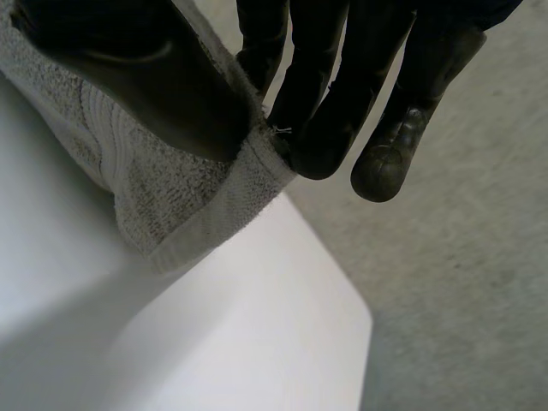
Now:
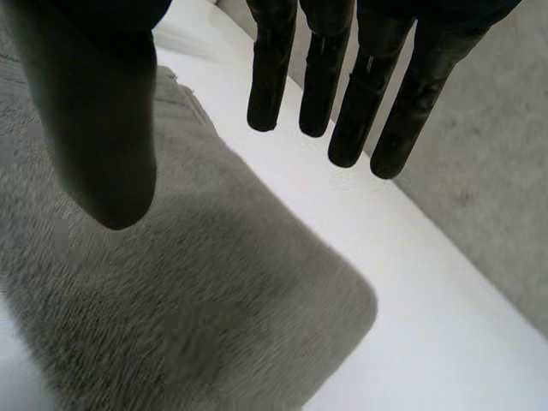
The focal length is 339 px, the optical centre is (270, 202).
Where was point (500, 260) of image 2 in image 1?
[303, 190]
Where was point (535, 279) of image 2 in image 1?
[324, 205]
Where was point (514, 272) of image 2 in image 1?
[311, 200]
